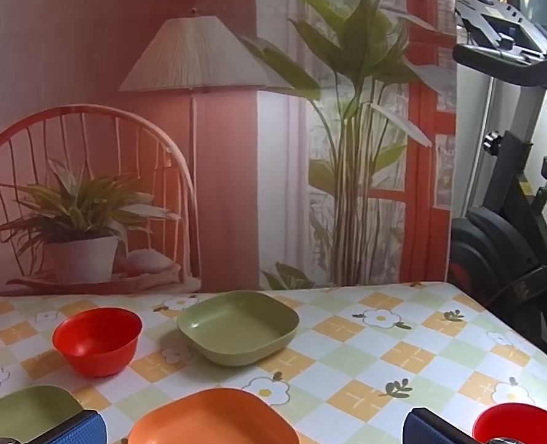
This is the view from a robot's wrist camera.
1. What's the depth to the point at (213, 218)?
Approximately 83.4 centimeters.
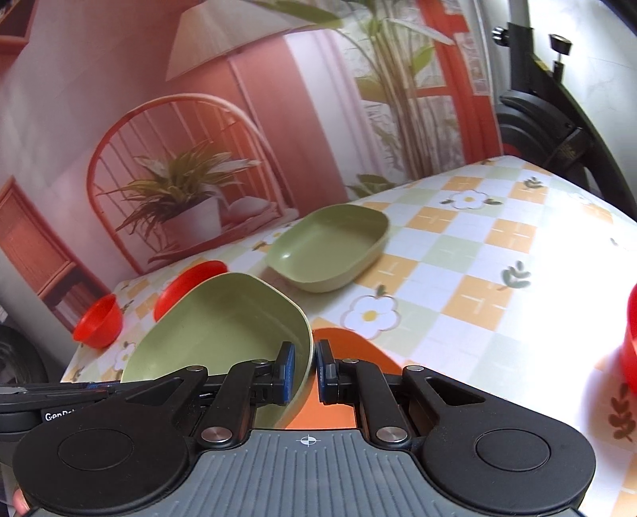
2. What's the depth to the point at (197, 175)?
Approximately 55.5 centimeters.
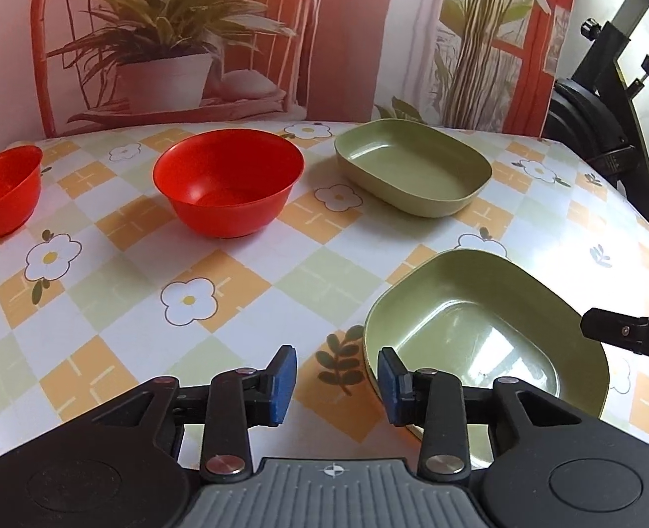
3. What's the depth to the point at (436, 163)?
Approximately 39.5 centimeters.
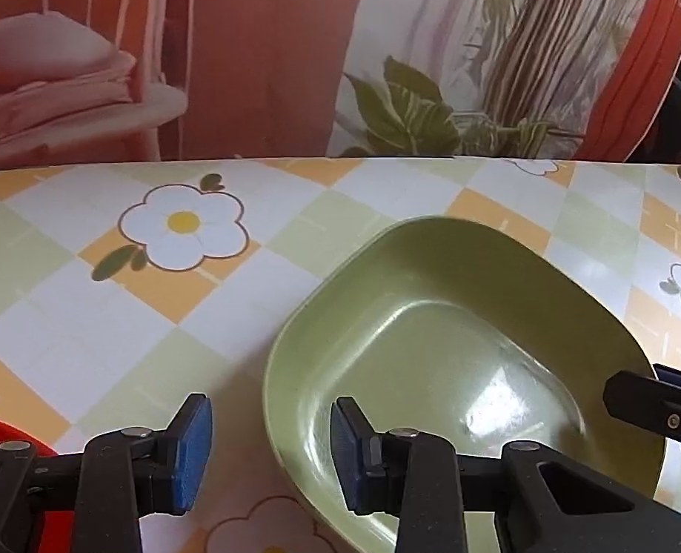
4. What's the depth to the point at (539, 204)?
Approximately 31.0 centimeters.
